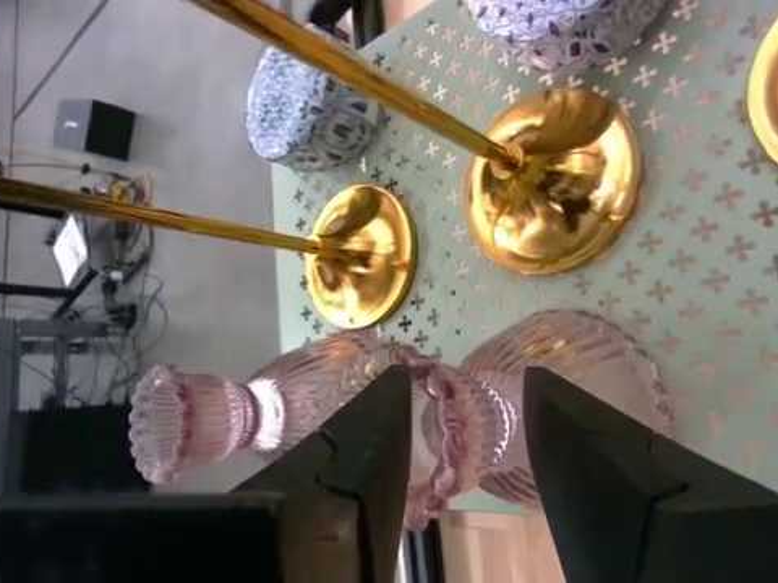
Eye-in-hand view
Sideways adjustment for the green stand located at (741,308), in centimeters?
right 8.0

